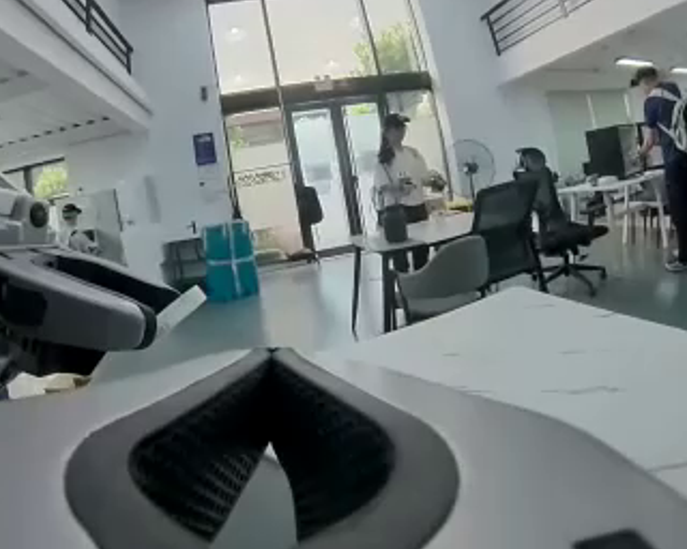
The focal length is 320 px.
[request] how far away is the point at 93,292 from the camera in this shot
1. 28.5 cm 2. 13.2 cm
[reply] 2
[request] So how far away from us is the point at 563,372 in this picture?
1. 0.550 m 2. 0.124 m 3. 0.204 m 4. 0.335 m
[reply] 1
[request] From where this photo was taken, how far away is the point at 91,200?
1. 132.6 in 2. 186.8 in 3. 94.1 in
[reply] 1
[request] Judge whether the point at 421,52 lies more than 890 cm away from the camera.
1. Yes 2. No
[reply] 2
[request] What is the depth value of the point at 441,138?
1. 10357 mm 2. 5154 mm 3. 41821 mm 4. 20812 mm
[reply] 2
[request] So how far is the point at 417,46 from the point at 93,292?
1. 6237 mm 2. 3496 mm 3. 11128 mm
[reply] 1
